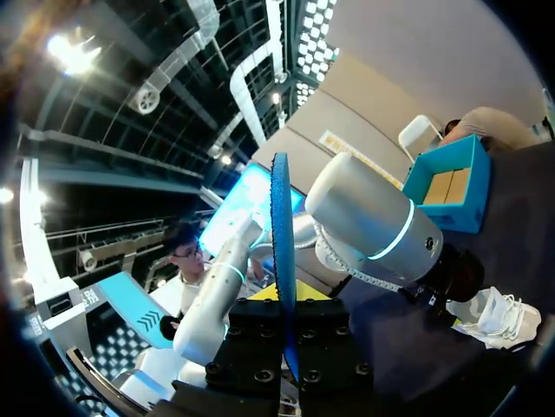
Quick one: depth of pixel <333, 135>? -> 215 centimeters.
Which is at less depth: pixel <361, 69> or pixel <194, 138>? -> Pixel <361, 69>.
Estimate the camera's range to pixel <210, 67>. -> 417 centimeters.
